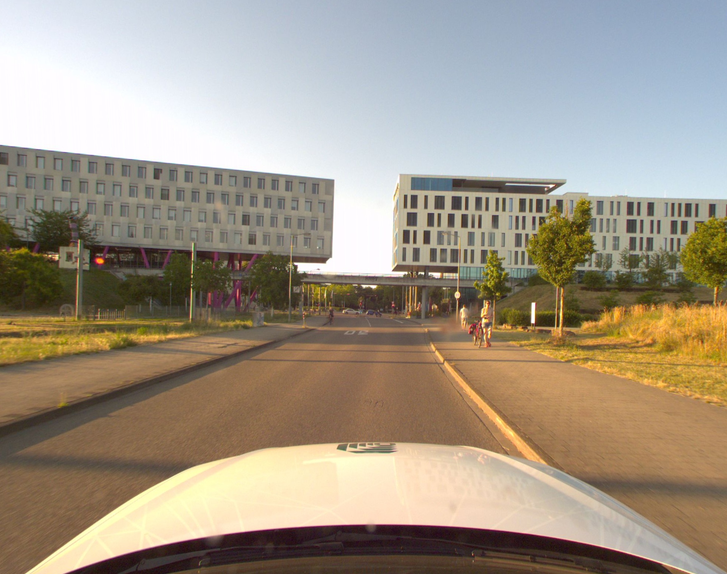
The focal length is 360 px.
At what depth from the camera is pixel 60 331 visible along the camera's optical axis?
18.0m

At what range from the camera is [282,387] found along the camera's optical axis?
7102mm

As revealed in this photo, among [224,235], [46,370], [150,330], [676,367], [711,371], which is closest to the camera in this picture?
[46,370]

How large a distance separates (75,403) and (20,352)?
6.84 m

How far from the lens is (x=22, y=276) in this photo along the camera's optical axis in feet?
126

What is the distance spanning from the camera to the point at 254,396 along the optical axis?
6.45m

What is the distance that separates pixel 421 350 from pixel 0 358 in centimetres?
1238

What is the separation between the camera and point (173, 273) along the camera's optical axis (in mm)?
47635

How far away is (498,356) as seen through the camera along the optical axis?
1103 cm

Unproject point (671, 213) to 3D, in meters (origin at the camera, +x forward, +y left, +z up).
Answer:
(72.33, -60.98, 14.28)

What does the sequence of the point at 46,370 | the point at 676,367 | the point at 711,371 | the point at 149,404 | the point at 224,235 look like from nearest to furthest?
the point at 149,404 → the point at 46,370 → the point at 711,371 → the point at 676,367 → the point at 224,235

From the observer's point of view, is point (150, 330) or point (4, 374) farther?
point (150, 330)

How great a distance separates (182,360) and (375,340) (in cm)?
1017

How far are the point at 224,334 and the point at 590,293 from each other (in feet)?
154

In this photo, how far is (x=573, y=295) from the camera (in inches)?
1573

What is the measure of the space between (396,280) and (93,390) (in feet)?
178

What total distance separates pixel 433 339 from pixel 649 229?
7726 cm

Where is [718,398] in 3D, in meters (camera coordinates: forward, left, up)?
(5.75, -5.73, -1.79)

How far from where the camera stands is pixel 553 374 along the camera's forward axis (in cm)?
805

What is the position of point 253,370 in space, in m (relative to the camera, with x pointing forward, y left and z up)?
(9.22, 2.87, -2.16)

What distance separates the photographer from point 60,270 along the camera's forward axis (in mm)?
49650

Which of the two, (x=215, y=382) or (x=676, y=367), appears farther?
(x=676, y=367)

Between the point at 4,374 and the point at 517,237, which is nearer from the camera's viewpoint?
the point at 4,374
